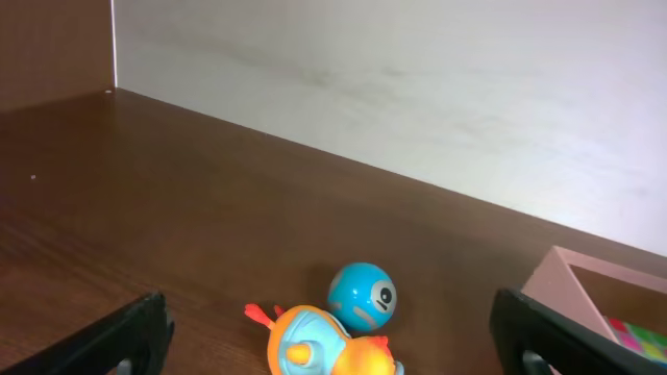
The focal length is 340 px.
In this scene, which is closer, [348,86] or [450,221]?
[450,221]

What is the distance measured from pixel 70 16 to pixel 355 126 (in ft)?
1.67

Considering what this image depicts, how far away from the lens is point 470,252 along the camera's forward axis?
0.46 meters

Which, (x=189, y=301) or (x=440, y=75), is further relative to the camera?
(x=440, y=75)

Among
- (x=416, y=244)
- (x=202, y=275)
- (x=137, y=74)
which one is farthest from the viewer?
(x=137, y=74)

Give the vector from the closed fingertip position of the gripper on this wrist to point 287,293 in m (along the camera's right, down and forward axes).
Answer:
(-0.045, 0.067, 0.229)

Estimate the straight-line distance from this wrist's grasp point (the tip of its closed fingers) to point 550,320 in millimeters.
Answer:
53

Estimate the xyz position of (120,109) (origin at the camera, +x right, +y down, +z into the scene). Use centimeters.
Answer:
(-37.6, -13.8, 58.8)

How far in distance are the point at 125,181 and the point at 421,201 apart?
426 mm

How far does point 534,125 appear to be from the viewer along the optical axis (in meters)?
0.55

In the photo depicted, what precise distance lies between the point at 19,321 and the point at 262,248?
19.8 centimetres

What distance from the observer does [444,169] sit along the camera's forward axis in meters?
0.61

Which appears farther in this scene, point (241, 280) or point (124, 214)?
point (124, 214)

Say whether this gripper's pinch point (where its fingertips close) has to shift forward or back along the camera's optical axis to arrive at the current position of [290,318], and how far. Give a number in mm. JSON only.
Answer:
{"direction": "forward", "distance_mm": 146}

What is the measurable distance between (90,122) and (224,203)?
0.29 m

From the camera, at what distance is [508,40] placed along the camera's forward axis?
1.650ft

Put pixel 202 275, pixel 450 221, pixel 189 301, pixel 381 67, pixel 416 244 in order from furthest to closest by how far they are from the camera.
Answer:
pixel 381 67 → pixel 450 221 → pixel 416 244 → pixel 202 275 → pixel 189 301

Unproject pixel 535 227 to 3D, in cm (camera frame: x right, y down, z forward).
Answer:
(34.0, 6.7, 57.1)

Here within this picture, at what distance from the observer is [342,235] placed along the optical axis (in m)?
0.42

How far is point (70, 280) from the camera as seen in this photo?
0.28 m

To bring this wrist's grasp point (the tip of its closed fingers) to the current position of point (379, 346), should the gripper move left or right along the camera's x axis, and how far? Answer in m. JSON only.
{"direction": "right", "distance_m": 0.032}

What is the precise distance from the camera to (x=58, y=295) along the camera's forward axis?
266mm

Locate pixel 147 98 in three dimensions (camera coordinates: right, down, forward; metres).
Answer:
(-0.371, -0.178, 0.664)

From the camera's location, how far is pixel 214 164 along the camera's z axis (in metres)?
0.50

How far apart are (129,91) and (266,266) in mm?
545

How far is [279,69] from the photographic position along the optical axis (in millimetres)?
593

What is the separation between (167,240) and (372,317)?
0.725 ft
